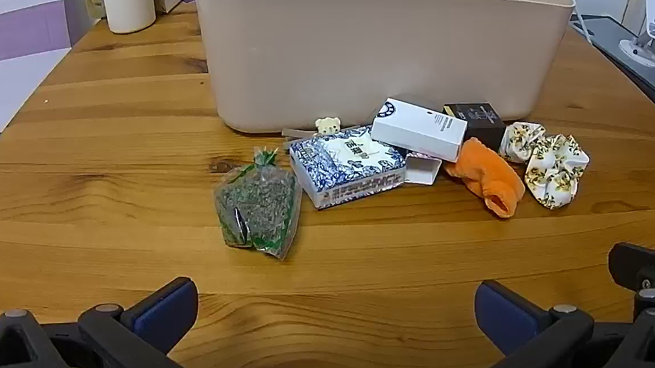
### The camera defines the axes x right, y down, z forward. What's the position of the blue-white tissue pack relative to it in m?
(0.000, -0.007, 0.260)

